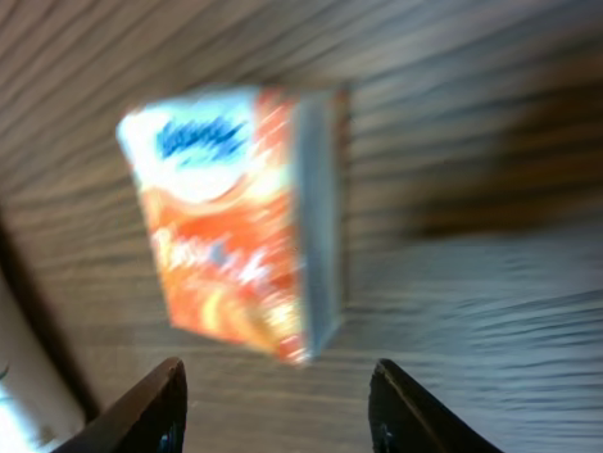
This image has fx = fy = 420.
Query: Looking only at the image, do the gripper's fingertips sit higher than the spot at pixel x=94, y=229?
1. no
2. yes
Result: 1
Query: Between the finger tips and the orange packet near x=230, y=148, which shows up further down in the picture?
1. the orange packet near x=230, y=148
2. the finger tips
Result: 2
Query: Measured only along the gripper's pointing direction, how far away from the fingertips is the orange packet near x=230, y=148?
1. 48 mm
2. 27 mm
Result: 2
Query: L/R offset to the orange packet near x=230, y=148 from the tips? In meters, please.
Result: 0.011 m to the left
